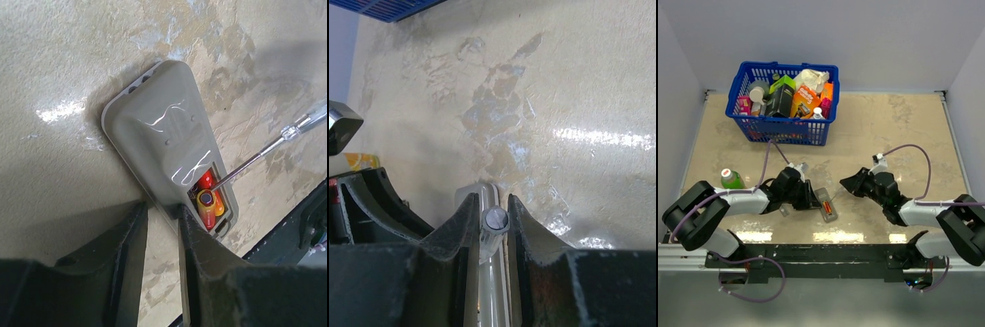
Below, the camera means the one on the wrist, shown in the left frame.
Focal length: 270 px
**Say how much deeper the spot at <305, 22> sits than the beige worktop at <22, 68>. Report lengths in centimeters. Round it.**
11 centimeters.

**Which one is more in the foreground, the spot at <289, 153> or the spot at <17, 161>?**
The spot at <17, 161>.

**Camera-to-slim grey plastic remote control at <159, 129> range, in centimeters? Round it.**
12 centimeters.

